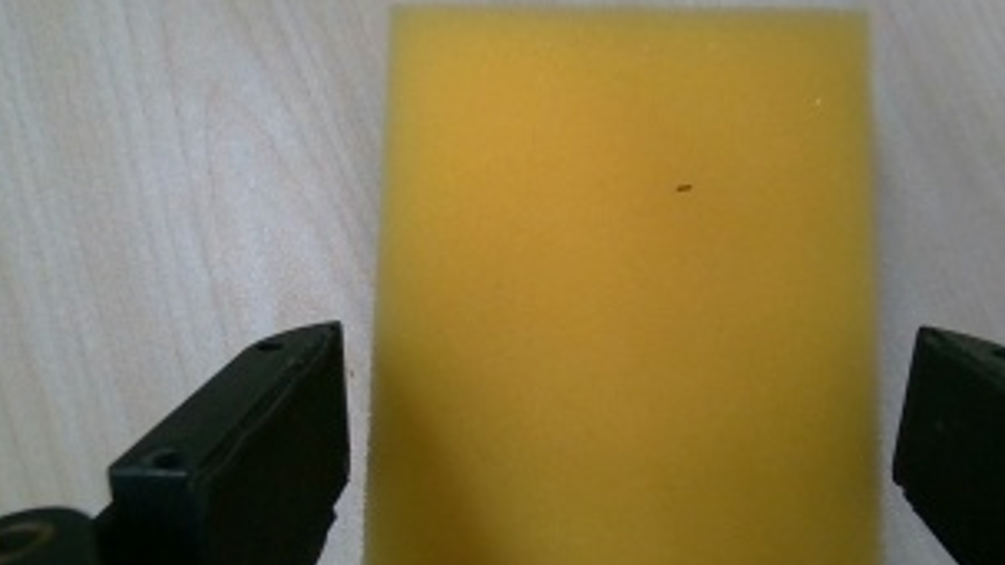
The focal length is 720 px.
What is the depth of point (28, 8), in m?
0.140
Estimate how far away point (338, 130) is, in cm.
13.5
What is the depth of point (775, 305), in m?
0.095
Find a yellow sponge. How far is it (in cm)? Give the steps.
Pixel: (619, 358)
Opposite edges: (378, 355), (871, 355)
Span in the image = 871 - 378 = 493 px
Physical span ≈ 6.6 cm
Distance = focal length · physical span / span in the image = 720 · 6.6 / 493 = 9.6 cm
